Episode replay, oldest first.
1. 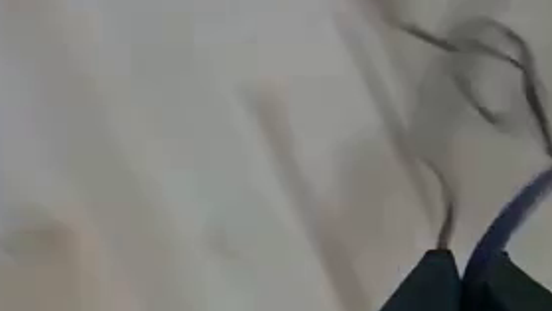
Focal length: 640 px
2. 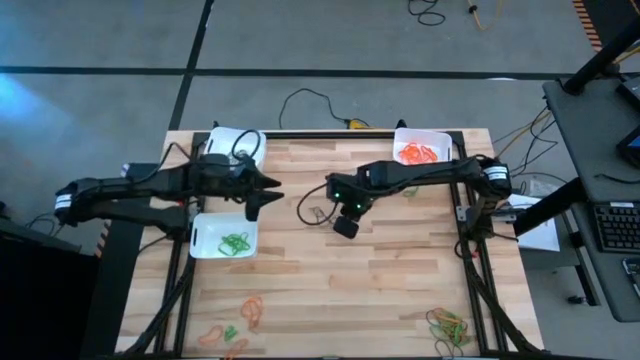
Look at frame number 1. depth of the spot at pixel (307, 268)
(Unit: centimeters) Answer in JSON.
{"result_cm": 24.5}
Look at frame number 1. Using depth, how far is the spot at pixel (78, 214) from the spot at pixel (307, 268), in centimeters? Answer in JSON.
{"result_cm": 9.3}
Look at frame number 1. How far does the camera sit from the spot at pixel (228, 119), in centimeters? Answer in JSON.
{"result_cm": 25.0}
